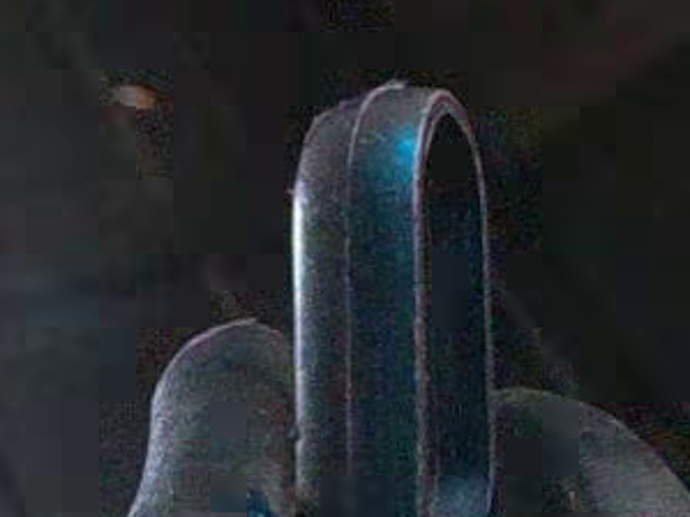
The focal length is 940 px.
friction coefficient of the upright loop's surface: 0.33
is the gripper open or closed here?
can't tell from this view
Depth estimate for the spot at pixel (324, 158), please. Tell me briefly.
About 7 centimeters.
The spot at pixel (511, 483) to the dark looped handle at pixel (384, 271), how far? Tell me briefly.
About 2 centimeters, straight-line.
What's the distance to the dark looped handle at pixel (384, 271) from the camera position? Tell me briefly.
About 7 centimeters.
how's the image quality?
It's very dim and grainy, with blocky compression artifacts.
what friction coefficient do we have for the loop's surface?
0.33
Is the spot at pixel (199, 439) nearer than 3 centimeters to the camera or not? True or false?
False.
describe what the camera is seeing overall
A dark, upright looped piece with a rounded top stands near the middle of the frame, with a bluish sheen on its side. Rounded greyish shapes sit low on either side of it. The background is almost black, with a small faint orange-ish spot at upper left.
